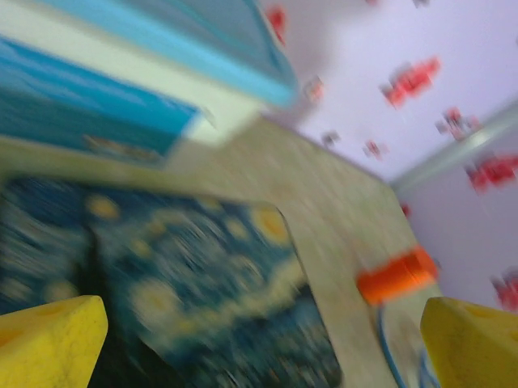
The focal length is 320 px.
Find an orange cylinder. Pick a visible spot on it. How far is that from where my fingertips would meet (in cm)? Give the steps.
Where the fingertips would meet: pixel (262, 293), depth ≈ 9.5 cm
Orange cylinder: pixel (410, 271), depth ≈ 45.0 cm
Forward = object depth - fingertip depth = 45.0 - 9.5 = 35.5 cm
Right of the fingertips ≈ 21.5 cm
Down from the fingertips ≈ 8.1 cm
Total distance = √(forward² + right² + down²) = √(35.5² + 21.5² + 8.1²) = 42.3 cm
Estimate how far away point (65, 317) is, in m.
0.076
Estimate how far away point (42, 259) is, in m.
0.176
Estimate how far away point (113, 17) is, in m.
0.191
